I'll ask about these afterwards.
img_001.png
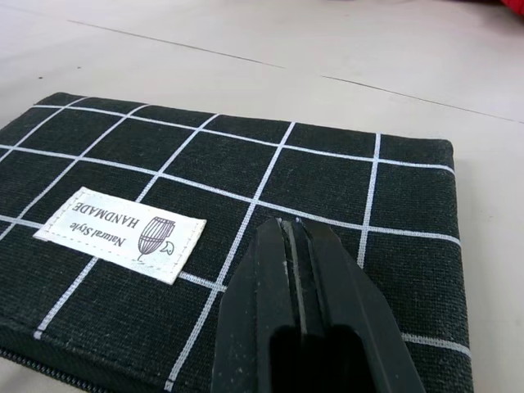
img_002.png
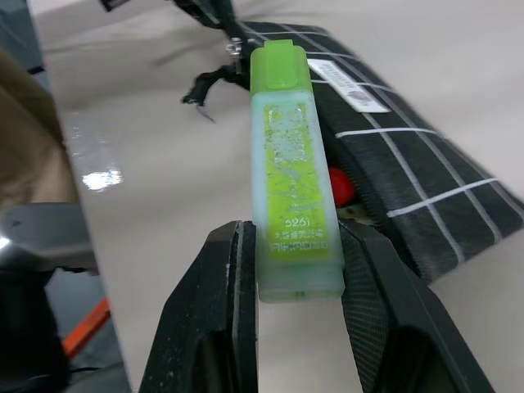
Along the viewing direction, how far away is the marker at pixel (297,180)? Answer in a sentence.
I'd say 10.1 centimetres.
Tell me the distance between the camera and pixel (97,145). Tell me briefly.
25.4 centimetres from the camera.
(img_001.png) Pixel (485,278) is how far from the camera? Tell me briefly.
11.8 centimetres or so.
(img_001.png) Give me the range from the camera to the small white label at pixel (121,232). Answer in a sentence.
The camera is 11.4 centimetres from the small white label at pixel (121,232).
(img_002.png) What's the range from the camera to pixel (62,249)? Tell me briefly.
Somewhere near 35.5 centimetres.
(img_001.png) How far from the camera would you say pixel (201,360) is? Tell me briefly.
Around 8.1 centimetres.
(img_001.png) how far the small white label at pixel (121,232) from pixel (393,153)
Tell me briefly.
~11.2 centimetres
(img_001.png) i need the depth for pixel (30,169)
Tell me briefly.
Looks like 14.1 centimetres.
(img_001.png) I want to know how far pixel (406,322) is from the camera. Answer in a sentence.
That's 8.6 centimetres.
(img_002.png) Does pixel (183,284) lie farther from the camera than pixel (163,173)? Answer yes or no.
no
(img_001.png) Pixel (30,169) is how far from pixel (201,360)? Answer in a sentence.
I'd say 11.7 centimetres.
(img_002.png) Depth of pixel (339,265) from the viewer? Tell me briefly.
Depth: 8.5 centimetres.
